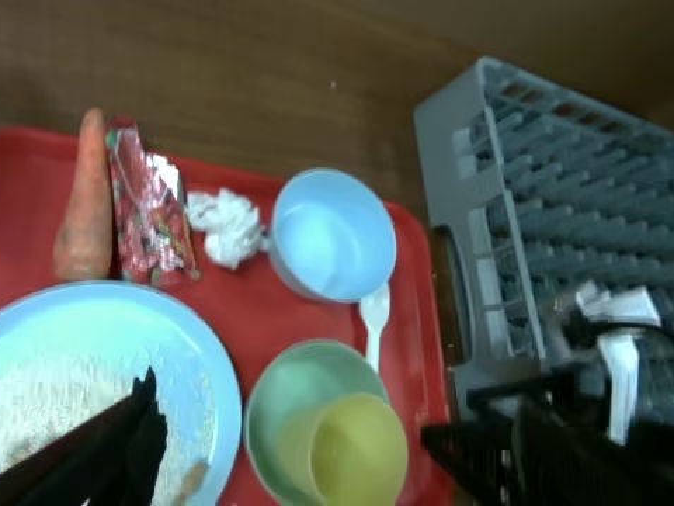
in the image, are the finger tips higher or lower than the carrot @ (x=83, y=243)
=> lower
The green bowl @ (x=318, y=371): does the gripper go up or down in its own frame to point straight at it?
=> down
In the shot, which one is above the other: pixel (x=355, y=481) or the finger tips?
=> the finger tips
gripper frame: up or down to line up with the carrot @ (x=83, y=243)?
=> down
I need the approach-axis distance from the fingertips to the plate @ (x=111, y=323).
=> about 0.195 m
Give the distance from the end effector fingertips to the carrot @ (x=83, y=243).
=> about 0.269 m
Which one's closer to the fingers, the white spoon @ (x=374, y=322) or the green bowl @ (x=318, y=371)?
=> the green bowl
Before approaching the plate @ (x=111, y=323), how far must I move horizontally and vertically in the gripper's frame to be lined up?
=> left 0.161 m, down 0.112 m
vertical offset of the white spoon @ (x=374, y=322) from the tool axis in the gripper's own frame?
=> down 0.171 m
